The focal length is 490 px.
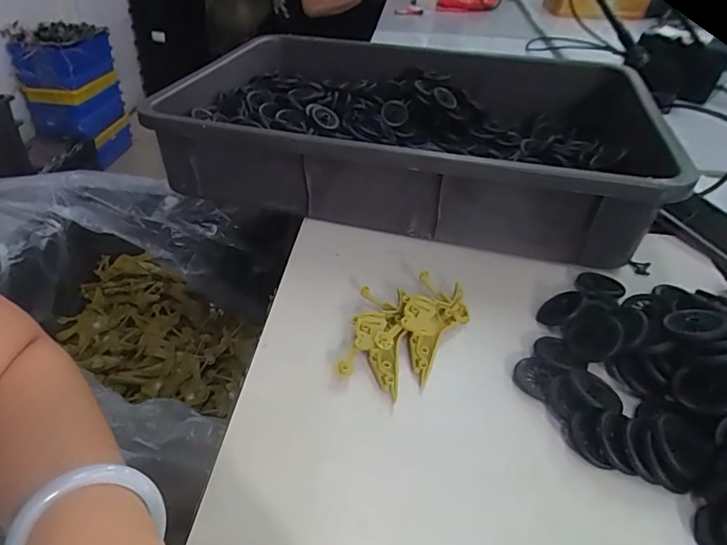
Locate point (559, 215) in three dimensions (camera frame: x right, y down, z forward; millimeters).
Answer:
(163, -48, 427)

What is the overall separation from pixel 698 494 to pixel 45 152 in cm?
220.6

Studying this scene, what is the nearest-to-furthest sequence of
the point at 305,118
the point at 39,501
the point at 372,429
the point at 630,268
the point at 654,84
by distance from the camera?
the point at 39,501
the point at 372,429
the point at 630,268
the point at 305,118
the point at 654,84

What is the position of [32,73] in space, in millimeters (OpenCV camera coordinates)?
(-1303, -788, 1810)

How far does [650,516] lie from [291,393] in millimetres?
224

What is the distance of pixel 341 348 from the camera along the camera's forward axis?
372mm

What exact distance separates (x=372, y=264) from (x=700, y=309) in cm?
24.7

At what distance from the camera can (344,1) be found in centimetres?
175.0

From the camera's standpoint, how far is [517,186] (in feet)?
1.352

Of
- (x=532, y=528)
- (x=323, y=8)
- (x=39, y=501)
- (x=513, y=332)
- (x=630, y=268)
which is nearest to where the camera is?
(x=39, y=501)

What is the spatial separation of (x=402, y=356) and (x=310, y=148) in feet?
0.654

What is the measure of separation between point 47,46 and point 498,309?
2060 mm

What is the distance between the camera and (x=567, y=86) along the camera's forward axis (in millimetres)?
663

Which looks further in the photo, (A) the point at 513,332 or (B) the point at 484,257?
(B) the point at 484,257

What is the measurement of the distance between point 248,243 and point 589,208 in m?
0.488

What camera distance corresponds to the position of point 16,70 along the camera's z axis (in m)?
1.825

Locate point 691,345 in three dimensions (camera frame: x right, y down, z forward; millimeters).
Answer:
(215, 48, 345)

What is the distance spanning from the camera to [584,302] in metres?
0.397

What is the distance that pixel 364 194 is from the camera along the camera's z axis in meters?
0.463

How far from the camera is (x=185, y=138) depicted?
0.460 meters

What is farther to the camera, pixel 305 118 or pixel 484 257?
pixel 305 118

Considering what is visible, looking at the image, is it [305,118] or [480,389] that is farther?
[305,118]

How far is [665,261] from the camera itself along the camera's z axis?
1.600 feet
